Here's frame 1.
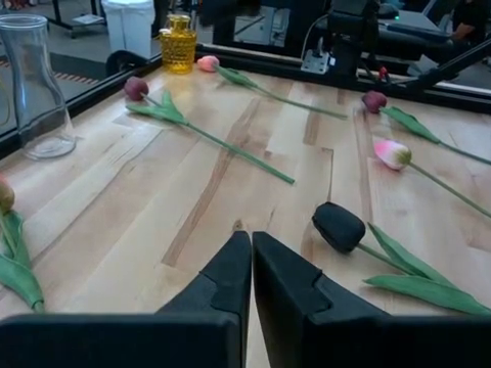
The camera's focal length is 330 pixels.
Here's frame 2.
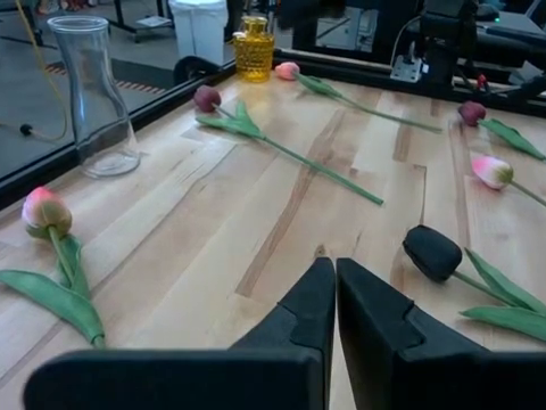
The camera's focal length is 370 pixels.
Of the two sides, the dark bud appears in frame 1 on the right.
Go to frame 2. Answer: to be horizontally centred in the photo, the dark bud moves left.
